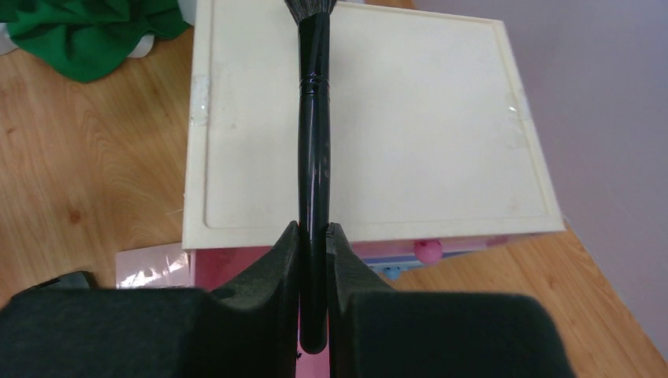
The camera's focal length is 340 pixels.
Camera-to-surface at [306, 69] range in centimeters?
About 15.7 cm.

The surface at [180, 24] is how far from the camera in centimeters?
About 47.4 cm.

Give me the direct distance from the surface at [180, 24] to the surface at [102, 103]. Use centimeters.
About 15.5 cm.

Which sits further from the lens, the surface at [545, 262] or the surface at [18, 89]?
The surface at [545, 262].

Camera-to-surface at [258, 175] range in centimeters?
About 18.6 cm.

